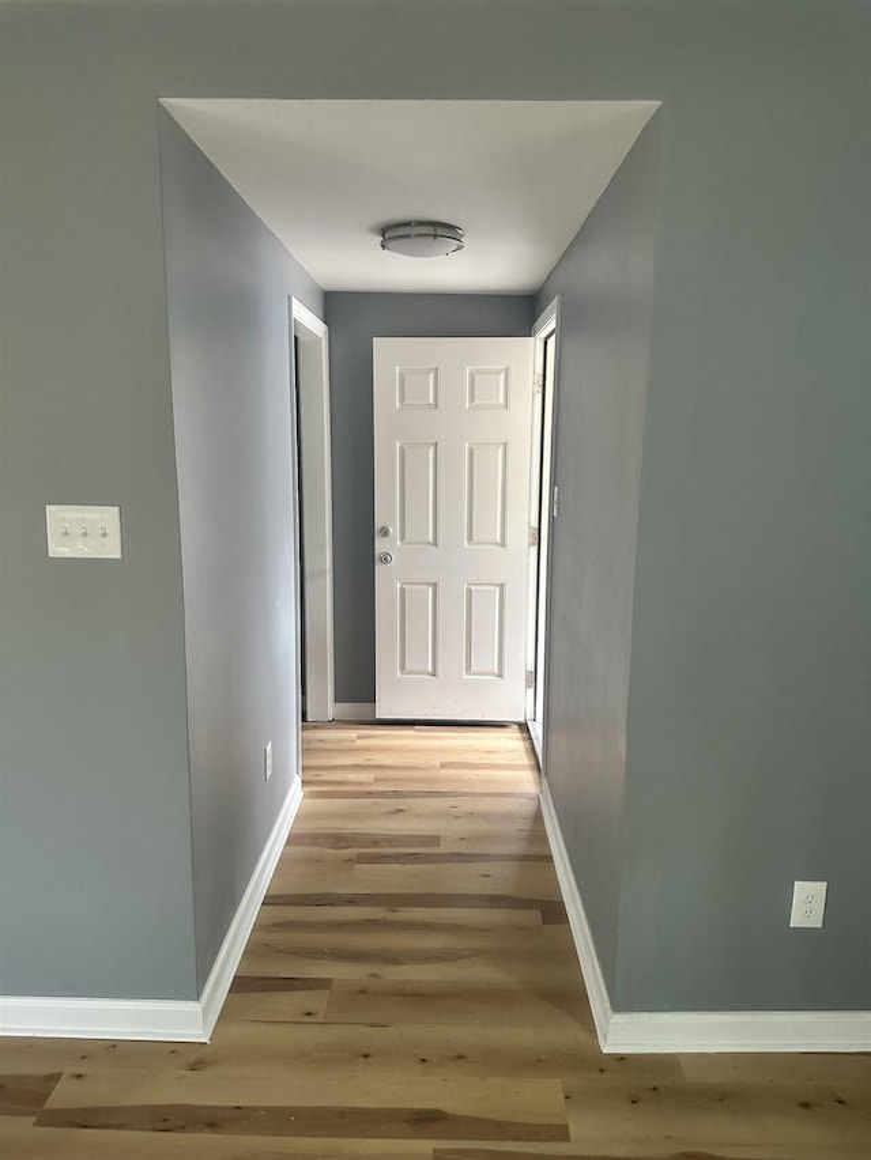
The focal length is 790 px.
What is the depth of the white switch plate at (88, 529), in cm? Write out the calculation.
Edge pixels: (46, 532), (121, 532)
Real size ≈ 17.2 cm
Size in the image = 121 - 46 = 75 px
Distance = focal length · real size / size in the image = 790 · 17.2 / 75 = 181.2 cm
